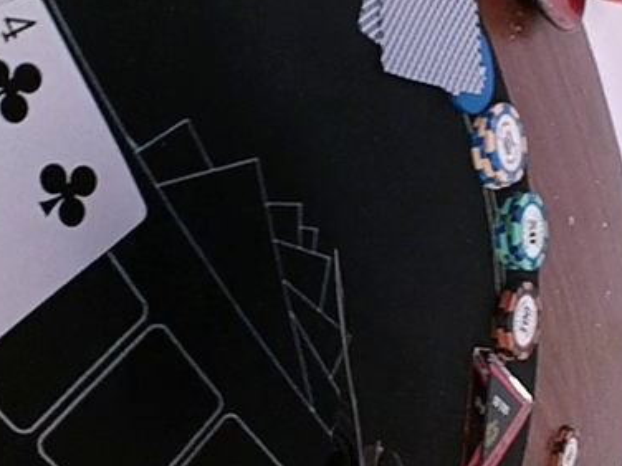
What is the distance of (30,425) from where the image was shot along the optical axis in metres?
0.11

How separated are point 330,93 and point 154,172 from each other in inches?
2.83

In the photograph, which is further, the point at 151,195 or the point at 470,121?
the point at 470,121

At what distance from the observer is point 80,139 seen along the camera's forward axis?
0.12 meters

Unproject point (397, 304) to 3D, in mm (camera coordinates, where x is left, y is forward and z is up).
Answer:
(-32, 208, -27)

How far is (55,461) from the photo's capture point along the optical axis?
0.12 m

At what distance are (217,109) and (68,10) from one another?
0.05 m

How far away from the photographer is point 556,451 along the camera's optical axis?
33.5cm

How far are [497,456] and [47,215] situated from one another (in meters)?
0.23

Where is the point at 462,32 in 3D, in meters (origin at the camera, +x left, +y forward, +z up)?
(-0.067, 0.230, 0.088)

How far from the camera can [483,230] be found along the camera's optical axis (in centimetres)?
25.6

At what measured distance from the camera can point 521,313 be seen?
0.27m

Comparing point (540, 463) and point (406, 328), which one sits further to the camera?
point (540, 463)

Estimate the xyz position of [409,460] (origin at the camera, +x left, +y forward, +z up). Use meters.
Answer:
(-0.038, 0.213, -0.093)

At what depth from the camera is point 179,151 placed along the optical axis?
14.2cm

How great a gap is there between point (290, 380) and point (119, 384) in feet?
0.19

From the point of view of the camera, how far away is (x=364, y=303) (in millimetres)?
194

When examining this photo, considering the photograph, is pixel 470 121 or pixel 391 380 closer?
pixel 391 380

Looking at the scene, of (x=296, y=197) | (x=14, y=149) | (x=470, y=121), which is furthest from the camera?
(x=470, y=121)

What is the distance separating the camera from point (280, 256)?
168 mm

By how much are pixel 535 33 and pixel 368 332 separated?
23.9cm

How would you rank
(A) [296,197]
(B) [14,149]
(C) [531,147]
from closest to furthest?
(B) [14,149] < (A) [296,197] < (C) [531,147]

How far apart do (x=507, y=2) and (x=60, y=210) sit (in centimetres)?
27.4
